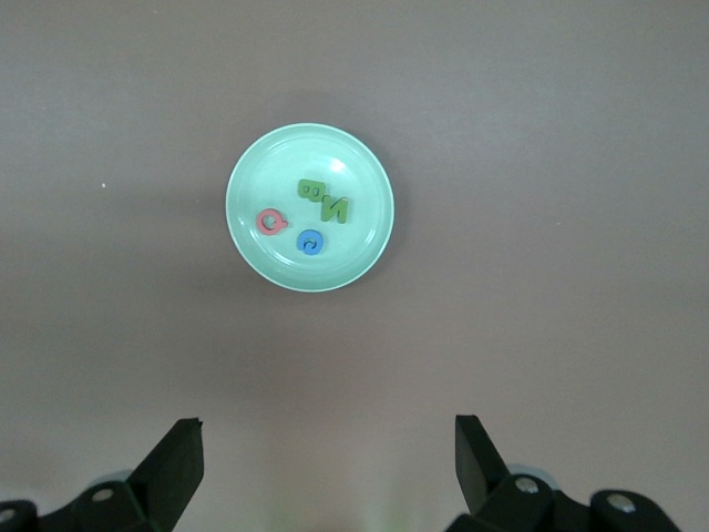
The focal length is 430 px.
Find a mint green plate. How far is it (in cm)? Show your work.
Pixel: (308, 177)
Opposite edges: (250, 147), (369, 267)
Span in pixels = sqrt((369 - 250)^2 + (267 - 147)^2) = 169 px
Physical span: about 19.7 cm
Depth = focal length * physical span / span in pixels = 430 * 19.7 / 169 = 50.1 cm
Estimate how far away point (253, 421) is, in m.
0.607
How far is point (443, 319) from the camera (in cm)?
55.5
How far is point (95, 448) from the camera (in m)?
0.628
